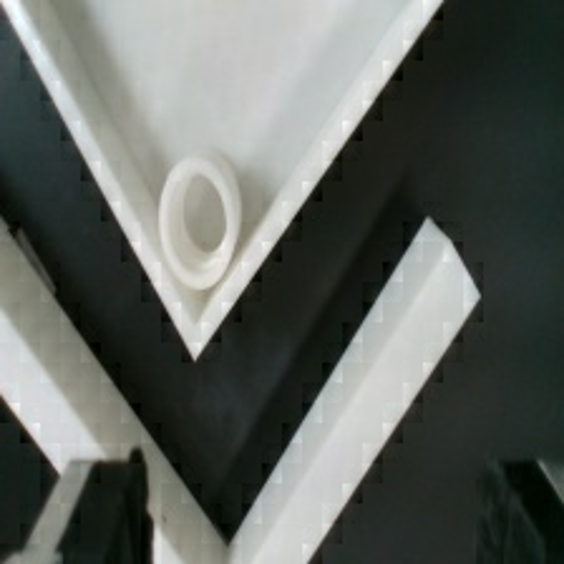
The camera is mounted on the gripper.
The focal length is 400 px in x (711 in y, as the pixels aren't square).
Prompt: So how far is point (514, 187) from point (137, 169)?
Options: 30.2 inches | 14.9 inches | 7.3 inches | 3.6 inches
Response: 7.3 inches

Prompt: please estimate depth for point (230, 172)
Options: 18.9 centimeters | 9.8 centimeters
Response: 18.9 centimeters

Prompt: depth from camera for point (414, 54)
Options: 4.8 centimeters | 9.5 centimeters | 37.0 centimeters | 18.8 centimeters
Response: 18.8 centimeters

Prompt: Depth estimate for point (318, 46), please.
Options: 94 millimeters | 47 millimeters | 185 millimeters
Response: 185 millimeters

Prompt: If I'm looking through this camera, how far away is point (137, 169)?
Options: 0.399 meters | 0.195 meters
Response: 0.195 meters

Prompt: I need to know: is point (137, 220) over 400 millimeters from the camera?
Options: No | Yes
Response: No

